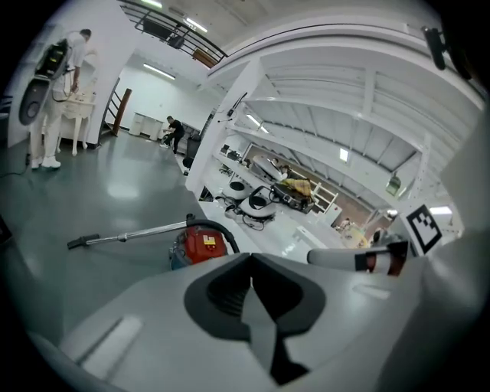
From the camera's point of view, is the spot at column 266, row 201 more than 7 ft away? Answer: no
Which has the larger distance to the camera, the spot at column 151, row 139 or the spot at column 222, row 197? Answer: spot at column 151, row 139
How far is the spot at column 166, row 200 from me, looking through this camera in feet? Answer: 4.1
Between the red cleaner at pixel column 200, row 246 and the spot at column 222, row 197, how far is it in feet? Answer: 2.6
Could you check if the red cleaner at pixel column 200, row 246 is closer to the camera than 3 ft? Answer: yes
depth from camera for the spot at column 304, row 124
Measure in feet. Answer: 3.7
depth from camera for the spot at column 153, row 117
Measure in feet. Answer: 9.5
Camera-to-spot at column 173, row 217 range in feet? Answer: 3.6
